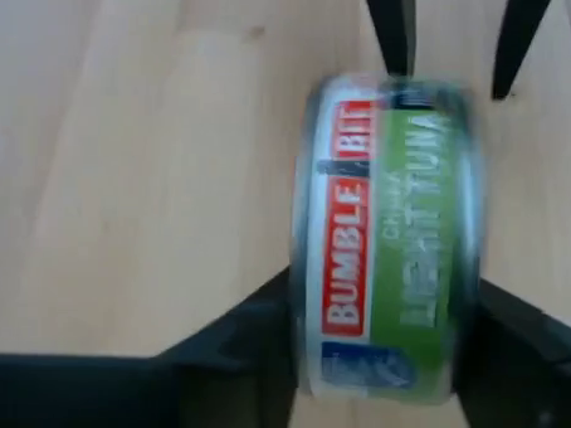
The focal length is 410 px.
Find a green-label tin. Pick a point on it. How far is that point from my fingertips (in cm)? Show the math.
Where the fingertips would meet: pixel (360, 276), depth ≈ 11.0 cm
Green-label tin: pixel (388, 188), depth ≈ 7.3 cm
Forward = object depth - fingertip depth = 7.3 - 11.0 = -3.7 cm
Right of the fingertips ≈ 0.1 cm
Down from the fingertips ≈ -2.2 cm
Total distance = √(forward² + right² + down²) = √((-3.7)² + 0.1² + (-2.2)²) = 4.3 cm
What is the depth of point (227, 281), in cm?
15.3
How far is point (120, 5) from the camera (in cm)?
20.9
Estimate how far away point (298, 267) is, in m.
0.076
